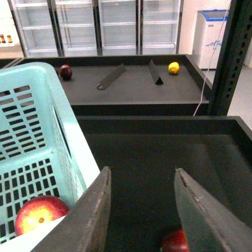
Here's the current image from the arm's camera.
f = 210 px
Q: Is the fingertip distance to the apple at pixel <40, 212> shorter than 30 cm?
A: yes
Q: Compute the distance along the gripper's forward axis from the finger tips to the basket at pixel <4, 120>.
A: Around 245 mm to go.
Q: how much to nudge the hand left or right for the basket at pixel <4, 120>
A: Something like 221 mm left.
